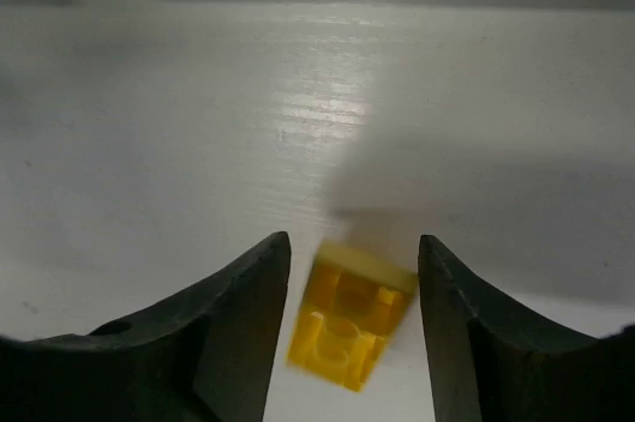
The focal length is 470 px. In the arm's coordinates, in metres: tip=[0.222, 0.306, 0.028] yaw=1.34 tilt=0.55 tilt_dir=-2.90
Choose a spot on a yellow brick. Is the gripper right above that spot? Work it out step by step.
Yellow brick: at (348, 318)
Where the gripper would land: (370, 221)
Gap right in the picture ≈ -0.004 m
Gap up in the picture ≈ -0.034 m
Picture right, in the arm's axes = (cos(yaw), sin(yaw)) = (cos(1.34), sin(1.34)) = (0.229, 0.973)
Picture up, in the arm's axes = (-sin(yaw), cos(yaw)) = (-0.973, 0.229)
Move = gap right × picture right + gap up × picture up = -0.004 × (0.229, 0.973) + (-0.034) × (-0.973, 0.229) = (0.032, -0.012) m
Target = tip + move = (0.222, 0.306) + (0.032, -0.012) = (0.254, 0.294) m
Distance to move = √(0.032² + (-0.012)²) = 0.034 m
Lined up (within 0.02 m)? 0.034 ≥ 0.02, so no
